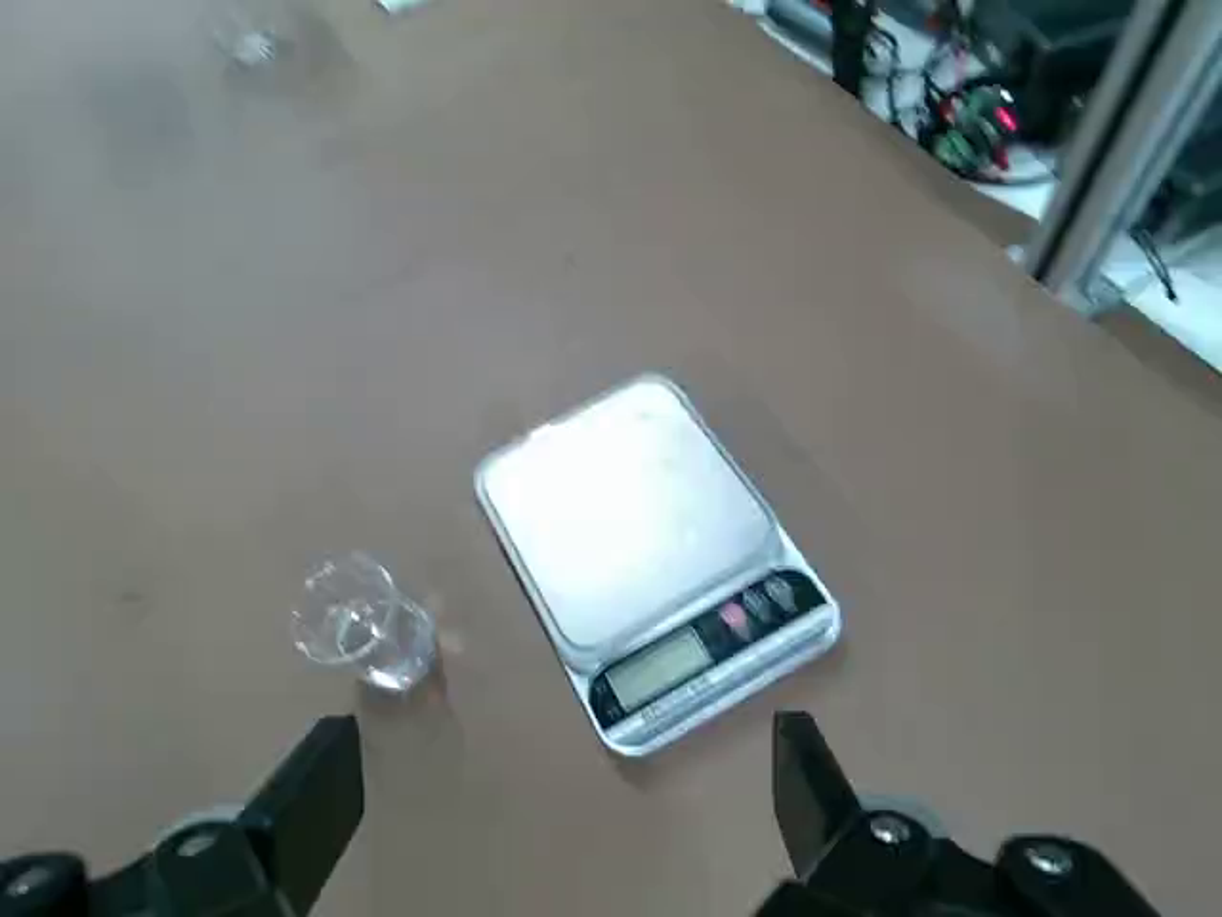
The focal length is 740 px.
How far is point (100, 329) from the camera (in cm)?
63.4
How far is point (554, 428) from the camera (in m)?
0.467
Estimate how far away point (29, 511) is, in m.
0.544
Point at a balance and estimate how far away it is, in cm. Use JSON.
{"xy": [676, 600], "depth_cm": 40.6}
